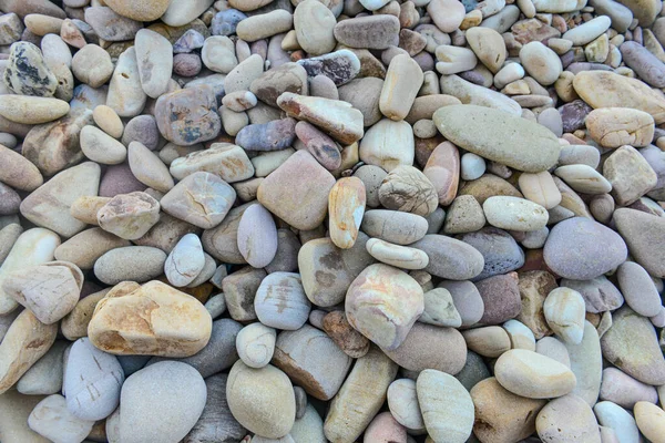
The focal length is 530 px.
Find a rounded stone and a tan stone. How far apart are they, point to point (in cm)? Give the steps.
Rounded stone: at (384, 305), depth ≈ 42.4 cm
Tan stone: at (150, 321), depth ≈ 42.2 cm
Difference across the image ≈ 18.8 cm
Depth difference = 42.4 - 42.2 = 0.2 cm
Total distance = √(difference across the image² + depth difference²) = √(18.8² + 0.2²) = 18.8 cm
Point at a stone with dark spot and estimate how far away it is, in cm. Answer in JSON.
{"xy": [188, 115], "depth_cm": 51.4}
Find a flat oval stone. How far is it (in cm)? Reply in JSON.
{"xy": [499, 136], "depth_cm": 51.5}
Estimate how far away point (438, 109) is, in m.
0.539
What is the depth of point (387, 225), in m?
0.459
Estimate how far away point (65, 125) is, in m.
0.518
